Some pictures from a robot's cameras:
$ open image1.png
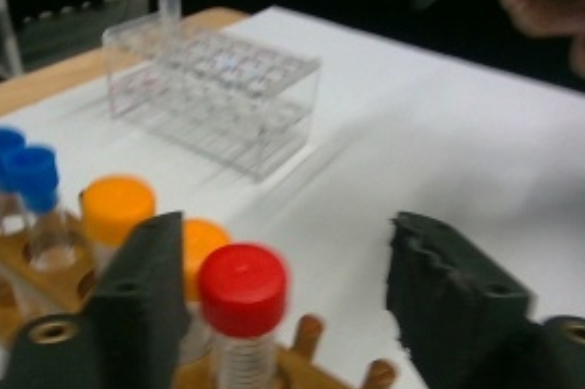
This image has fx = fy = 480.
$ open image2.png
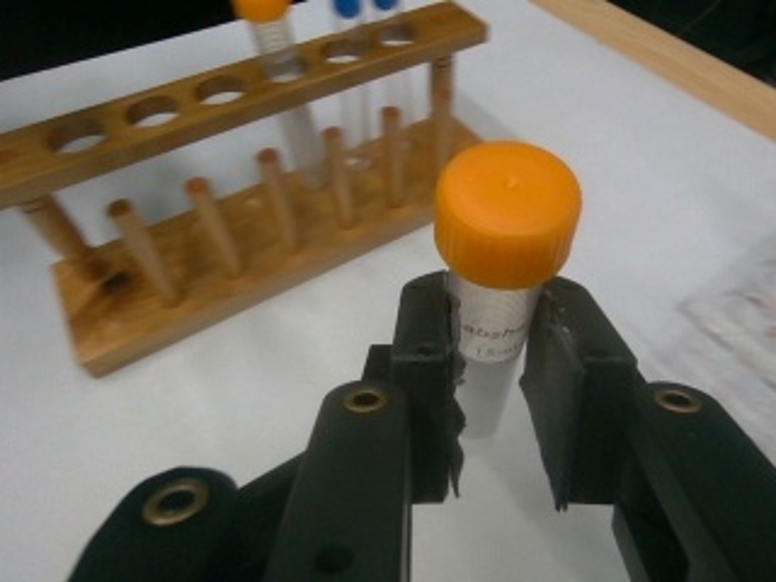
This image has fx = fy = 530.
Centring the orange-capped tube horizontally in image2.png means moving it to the left.
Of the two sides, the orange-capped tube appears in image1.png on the left.
